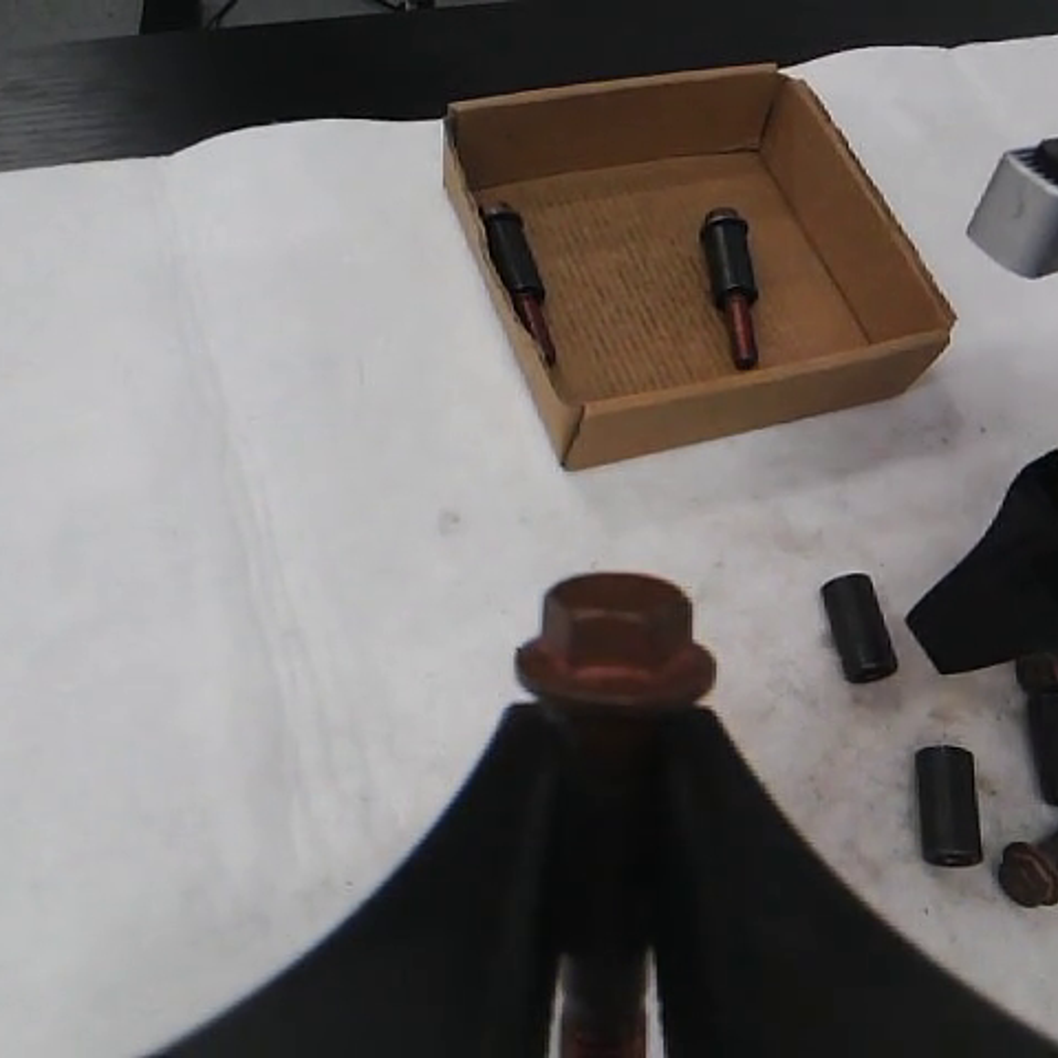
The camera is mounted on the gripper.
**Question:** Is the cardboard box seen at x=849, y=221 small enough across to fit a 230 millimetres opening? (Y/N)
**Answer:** Y

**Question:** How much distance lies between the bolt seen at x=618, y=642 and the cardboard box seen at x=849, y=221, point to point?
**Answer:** 0.385 metres

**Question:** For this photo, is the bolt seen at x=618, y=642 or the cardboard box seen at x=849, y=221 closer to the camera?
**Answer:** the bolt

